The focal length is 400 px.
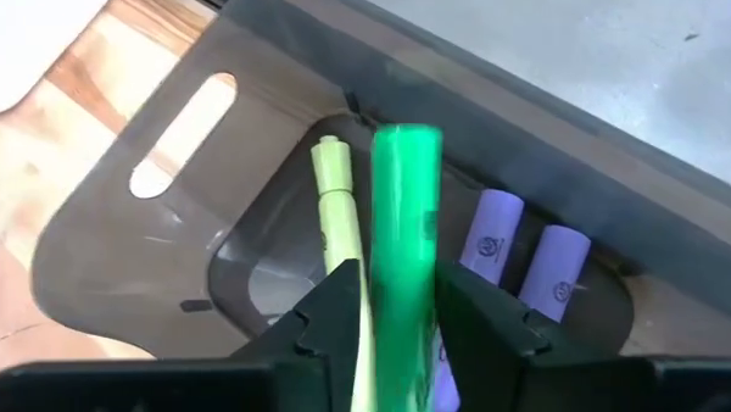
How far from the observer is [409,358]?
0.317 feet

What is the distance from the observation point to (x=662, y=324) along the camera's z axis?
162 millimetres

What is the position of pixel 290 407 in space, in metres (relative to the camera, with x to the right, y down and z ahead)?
(-0.008, 0.022, 0.043)

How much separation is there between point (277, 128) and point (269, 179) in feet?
0.099

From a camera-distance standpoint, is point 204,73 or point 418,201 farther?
point 204,73

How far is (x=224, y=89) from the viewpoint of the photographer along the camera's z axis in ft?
0.744

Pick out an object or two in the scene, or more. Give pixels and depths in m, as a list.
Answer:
- green marker (402,279): 0.095 m
- dark bin (150,250): 0.209 m

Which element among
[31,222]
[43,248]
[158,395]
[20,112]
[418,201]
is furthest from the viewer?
[20,112]

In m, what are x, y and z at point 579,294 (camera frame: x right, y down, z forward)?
(0.091, 0.038, 0.169)

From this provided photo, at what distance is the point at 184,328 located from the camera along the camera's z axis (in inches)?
7.71

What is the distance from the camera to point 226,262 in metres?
0.200

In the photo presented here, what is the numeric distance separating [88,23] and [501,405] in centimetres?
31.1

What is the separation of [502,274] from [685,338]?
78mm

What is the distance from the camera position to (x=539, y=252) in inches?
6.35

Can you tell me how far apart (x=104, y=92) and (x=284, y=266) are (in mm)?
162

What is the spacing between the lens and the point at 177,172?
0.716ft

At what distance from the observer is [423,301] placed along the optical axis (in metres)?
0.097

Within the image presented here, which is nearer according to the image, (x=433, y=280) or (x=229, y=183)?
(x=433, y=280)
